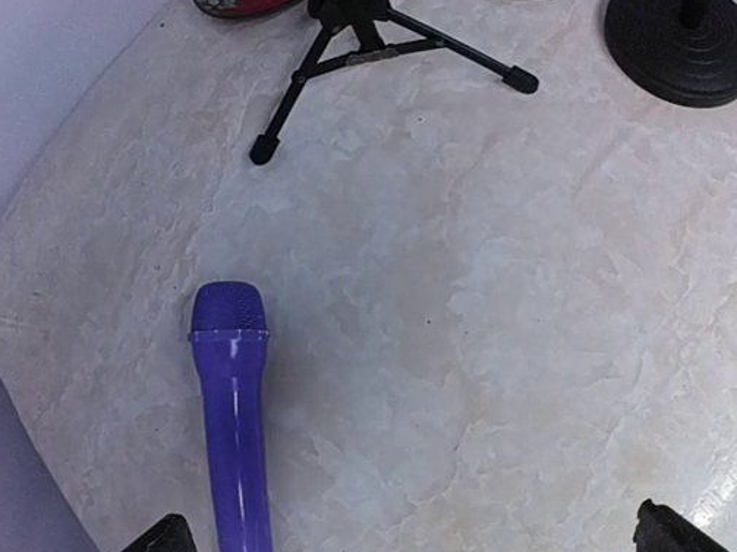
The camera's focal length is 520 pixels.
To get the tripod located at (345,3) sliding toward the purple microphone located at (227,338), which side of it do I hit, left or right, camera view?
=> right
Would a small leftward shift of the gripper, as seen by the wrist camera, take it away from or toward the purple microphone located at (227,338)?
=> toward
